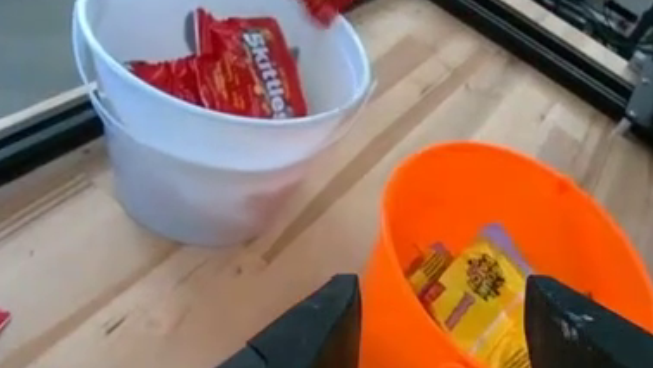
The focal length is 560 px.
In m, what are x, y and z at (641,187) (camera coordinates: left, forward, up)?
(-0.320, 0.533, -0.003)

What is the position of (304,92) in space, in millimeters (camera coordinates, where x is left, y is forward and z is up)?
(13, 374, 60)

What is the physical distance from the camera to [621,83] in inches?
24.88

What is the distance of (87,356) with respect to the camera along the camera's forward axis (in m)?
0.284

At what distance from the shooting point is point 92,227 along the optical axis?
335mm

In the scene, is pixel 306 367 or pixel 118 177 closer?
pixel 306 367

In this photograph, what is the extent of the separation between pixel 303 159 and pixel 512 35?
0.450 metres

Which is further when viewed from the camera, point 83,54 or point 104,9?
point 104,9

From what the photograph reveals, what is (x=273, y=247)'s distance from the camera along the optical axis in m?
0.359

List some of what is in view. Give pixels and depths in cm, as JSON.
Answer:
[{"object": "orange cup", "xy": [429, 228], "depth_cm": 32.0}]

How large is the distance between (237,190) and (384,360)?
117mm

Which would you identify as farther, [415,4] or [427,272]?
[415,4]

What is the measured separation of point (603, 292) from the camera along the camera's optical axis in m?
0.285

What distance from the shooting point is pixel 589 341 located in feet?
0.238

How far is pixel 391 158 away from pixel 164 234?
19.1 cm

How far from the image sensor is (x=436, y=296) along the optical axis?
0.268 metres

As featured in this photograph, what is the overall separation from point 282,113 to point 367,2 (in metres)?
0.321

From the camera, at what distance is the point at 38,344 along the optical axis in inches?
11.10
